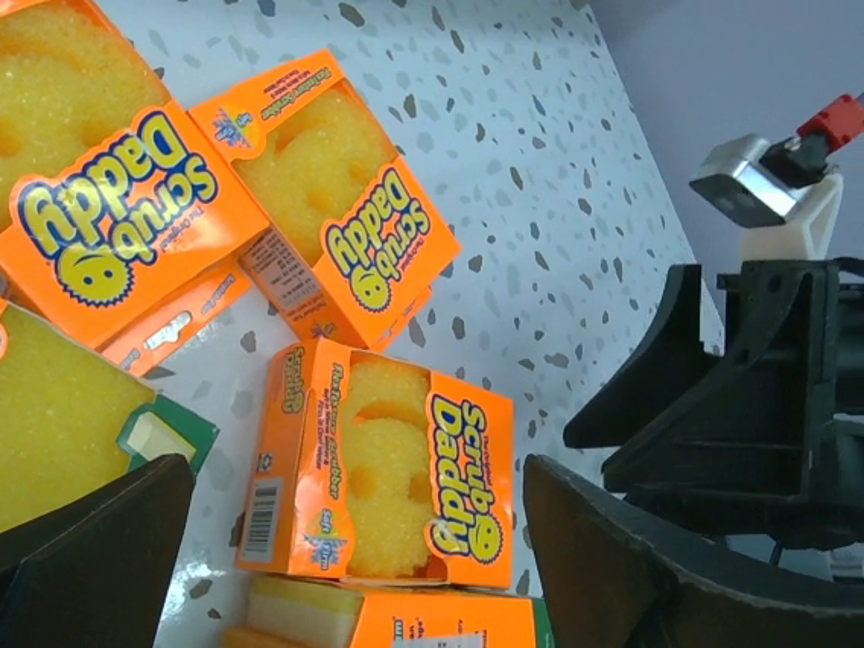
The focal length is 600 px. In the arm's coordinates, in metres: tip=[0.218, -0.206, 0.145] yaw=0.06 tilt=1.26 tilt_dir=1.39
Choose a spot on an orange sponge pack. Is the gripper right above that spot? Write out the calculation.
Orange sponge pack: pixel (382, 481)
Where the gripper would land: (210, 501)
Error right in the image ≈ 0.083 m
Error up in the image ≈ 0.016 m
Image right, in the arm's axes = (cos(yaw), sin(yaw)) = (cos(0.06), sin(0.06)) = (0.998, 0.060)
Image up, in the arm's axes = (-sin(yaw), cos(yaw)) = (-0.060, 0.998)
Move = error right · image right + error up · image up = 0.083 · (0.998, 0.060) + 0.016 · (-0.060, 0.998) = (0.082, 0.021) m
New position = tip + move = (0.218, -0.206) + (0.082, 0.021) = (0.300, -0.185) m
Distance to move = √(0.082² + 0.021²) = 0.085 m
Lined up (within 0.02 m)? 0.085 ≥ 0.02, so no
